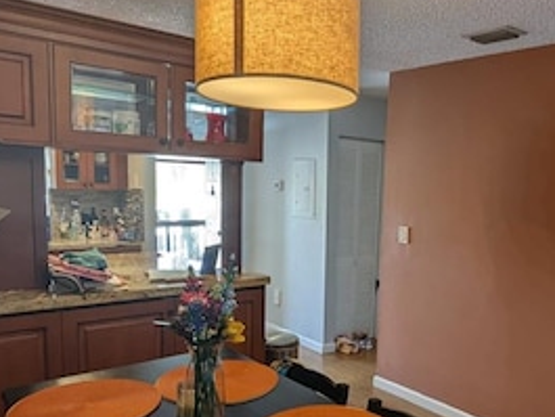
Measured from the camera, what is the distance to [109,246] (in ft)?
9.97

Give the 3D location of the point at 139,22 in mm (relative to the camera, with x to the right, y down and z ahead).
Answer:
(-620, -871, 2702)

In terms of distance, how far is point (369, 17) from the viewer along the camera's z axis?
245 centimetres

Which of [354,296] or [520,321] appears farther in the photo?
[354,296]

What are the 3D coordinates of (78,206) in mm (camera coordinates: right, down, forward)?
(-969, 4, 2862)

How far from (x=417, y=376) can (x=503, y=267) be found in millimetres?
1012

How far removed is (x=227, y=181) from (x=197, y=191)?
22 centimetres

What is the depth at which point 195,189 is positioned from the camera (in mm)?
3224

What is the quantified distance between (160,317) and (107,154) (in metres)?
0.84

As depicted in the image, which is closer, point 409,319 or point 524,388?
point 524,388

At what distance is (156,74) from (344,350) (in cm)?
283

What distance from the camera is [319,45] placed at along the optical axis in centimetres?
125

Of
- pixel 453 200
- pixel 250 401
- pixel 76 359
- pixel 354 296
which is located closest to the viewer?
pixel 250 401

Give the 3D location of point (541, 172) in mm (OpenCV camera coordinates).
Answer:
(1423, -191, 2638)

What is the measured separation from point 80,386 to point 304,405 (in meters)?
0.74

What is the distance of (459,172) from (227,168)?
1.38m

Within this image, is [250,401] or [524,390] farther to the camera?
[524,390]

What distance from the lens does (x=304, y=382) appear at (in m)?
1.95

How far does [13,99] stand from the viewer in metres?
2.39

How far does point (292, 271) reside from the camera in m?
4.81

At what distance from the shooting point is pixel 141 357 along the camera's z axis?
256 cm

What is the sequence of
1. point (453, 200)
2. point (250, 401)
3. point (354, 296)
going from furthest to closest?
point (354, 296) → point (453, 200) → point (250, 401)

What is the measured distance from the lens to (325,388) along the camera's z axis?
1828 millimetres
